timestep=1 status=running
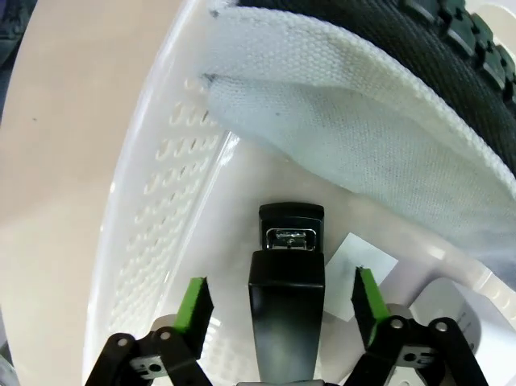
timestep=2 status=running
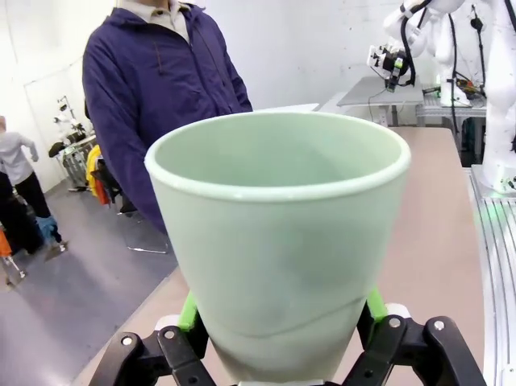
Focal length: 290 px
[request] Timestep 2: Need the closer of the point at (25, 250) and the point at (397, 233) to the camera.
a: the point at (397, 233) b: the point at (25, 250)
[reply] a
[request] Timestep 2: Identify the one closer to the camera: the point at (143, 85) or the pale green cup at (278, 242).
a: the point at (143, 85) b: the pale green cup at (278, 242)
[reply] b
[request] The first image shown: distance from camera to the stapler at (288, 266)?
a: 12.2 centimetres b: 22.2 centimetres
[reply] a
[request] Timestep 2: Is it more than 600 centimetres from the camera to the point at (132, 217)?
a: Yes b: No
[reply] b
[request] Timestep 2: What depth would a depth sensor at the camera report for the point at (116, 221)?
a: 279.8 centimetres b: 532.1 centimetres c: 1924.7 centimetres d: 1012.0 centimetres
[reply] a
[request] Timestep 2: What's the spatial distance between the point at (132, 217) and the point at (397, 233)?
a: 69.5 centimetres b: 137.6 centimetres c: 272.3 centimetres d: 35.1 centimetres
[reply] c
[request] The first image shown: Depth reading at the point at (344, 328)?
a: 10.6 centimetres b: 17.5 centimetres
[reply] b
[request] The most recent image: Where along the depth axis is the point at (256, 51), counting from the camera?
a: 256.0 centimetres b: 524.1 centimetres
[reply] a
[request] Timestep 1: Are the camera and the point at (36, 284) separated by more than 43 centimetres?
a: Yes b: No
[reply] b
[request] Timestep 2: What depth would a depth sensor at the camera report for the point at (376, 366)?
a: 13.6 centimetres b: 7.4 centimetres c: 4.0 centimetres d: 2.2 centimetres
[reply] b
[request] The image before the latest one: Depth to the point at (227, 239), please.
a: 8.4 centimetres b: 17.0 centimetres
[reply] b
